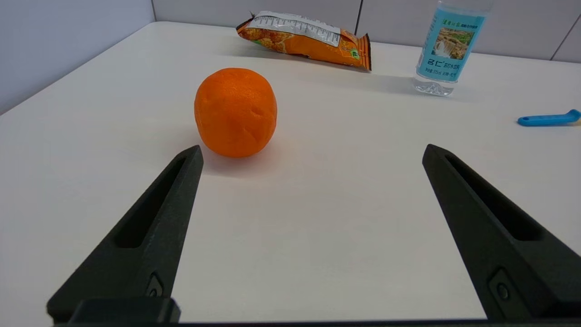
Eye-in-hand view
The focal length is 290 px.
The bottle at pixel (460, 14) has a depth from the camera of 35.3 cm.
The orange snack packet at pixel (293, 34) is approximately 5.9 cm in width.
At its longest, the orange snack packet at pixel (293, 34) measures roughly 21.3 cm.
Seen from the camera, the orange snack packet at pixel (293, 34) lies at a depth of 45.2 cm.
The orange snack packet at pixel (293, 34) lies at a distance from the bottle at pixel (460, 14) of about 22.8 cm.
